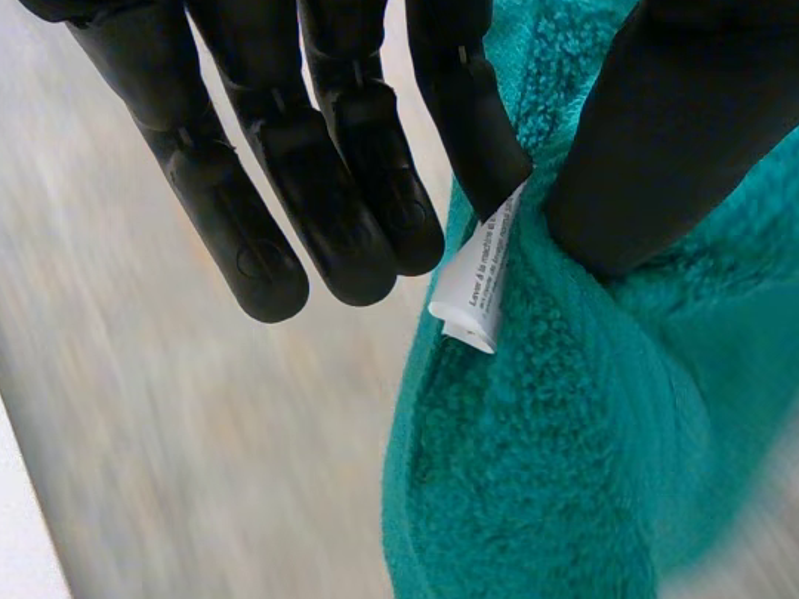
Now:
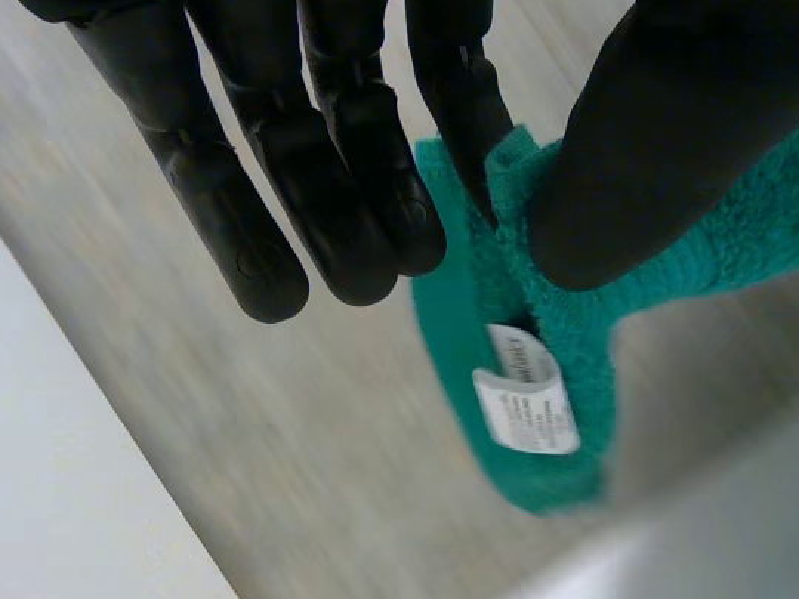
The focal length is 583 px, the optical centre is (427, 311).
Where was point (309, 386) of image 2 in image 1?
[274, 544]
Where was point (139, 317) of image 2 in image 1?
[106, 446]
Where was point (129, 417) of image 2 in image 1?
[70, 558]
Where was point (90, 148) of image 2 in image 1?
[96, 269]
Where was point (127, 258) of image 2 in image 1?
[108, 382]
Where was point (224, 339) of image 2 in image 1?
[191, 480]
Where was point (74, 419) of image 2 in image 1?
[7, 556]
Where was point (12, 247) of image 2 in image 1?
out of view
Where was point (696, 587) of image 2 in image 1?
out of view
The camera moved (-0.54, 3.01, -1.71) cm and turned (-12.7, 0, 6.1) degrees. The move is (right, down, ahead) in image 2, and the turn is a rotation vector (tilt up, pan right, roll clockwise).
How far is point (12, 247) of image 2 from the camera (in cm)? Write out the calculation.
Same point in image 1: out of view, so can't triangulate
Depth by eye ≈ 56.7 cm
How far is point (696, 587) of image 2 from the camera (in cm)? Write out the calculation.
Same point in image 1: out of view, so can't triangulate
Depth by eye ≈ 44.7 cm
